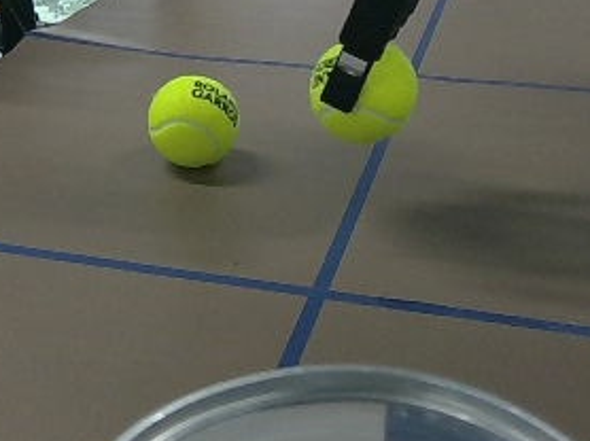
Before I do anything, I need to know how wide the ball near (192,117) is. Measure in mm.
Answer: The ball near (192,117) has a width of 65 millimetres.
